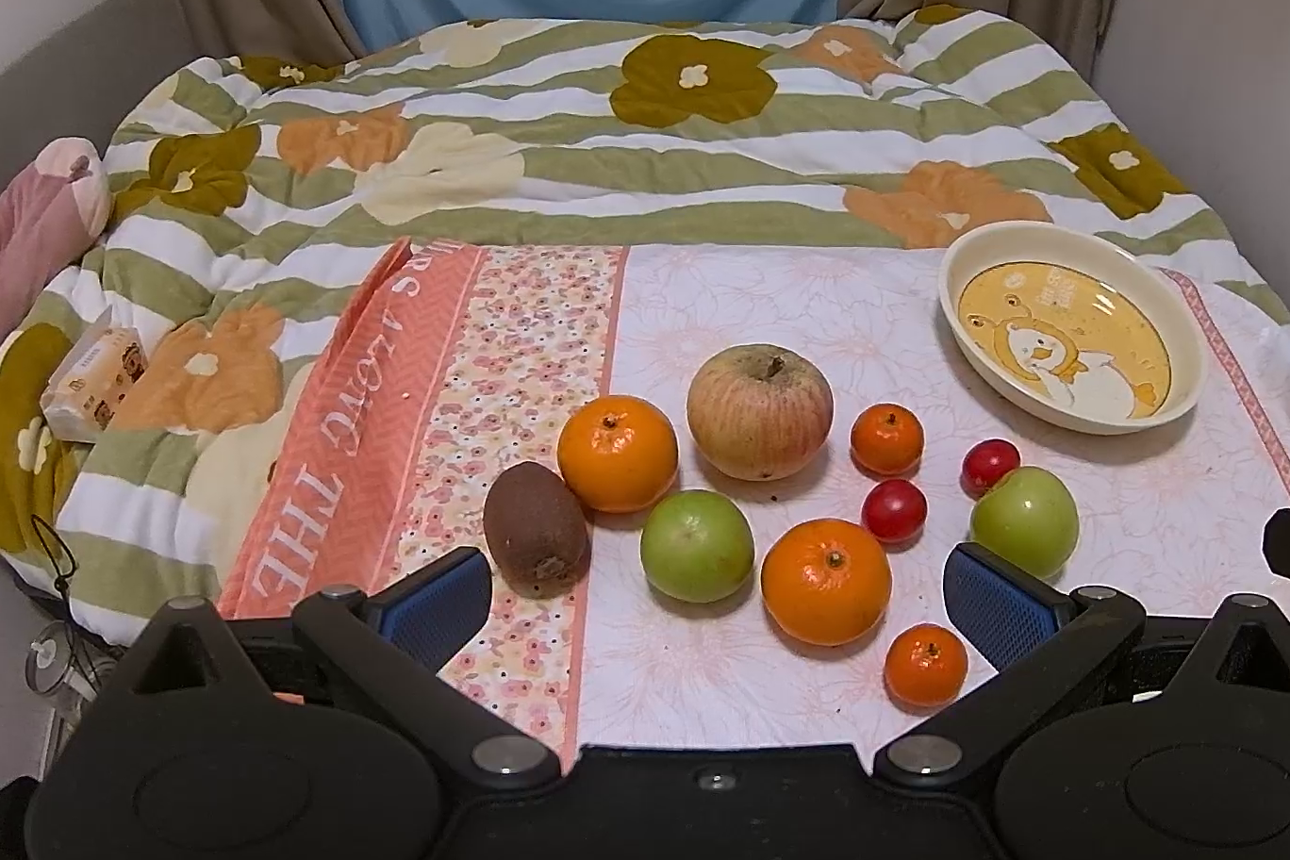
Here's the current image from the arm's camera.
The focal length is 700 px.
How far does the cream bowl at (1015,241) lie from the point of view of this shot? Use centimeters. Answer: ~47.9 centimeters
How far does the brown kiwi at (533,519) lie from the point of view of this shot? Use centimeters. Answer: ~31.6 centimeters
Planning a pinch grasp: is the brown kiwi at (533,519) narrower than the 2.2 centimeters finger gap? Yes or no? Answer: no
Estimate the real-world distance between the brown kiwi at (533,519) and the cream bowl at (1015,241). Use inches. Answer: ~15.2 inches
